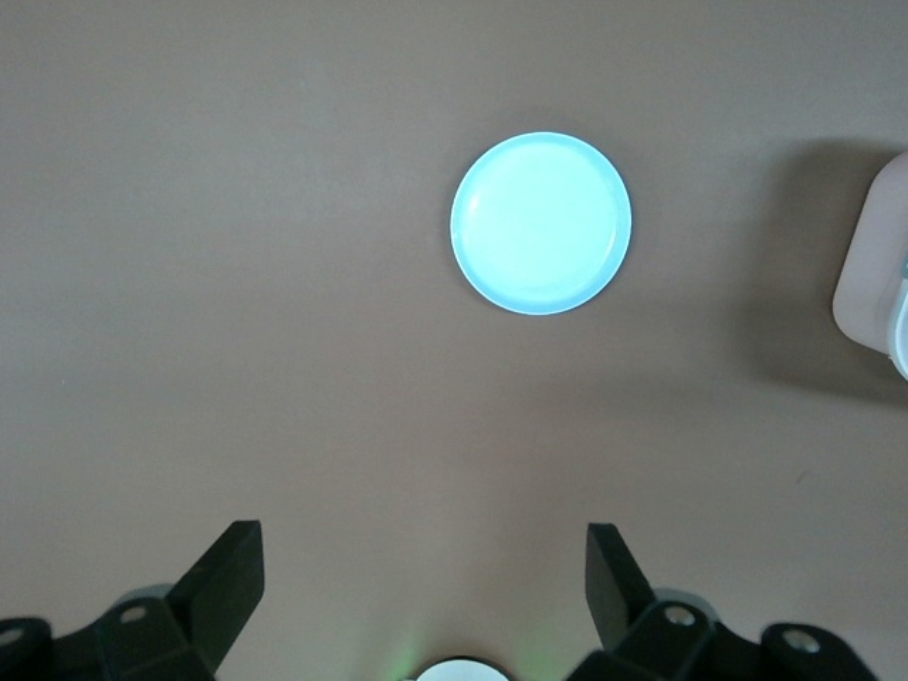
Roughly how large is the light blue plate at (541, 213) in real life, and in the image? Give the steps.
Real size: about 18.6 cm
Edge pixels: (541, 132), (541, 314)
Size in the image = 314 - 132 = 182 px
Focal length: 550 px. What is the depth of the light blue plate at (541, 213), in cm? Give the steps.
Distance = focal length * real size / size in the image = 550 * 18.6 / 182 = 56.2 cm
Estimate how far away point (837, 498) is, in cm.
62.1
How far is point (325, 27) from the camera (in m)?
0.564
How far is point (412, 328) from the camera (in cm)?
62.2
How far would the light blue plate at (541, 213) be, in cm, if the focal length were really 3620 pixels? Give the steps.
Distance = focal length * real size / size in the image = 3620 * 18.6 / 182 = 370.0 cm
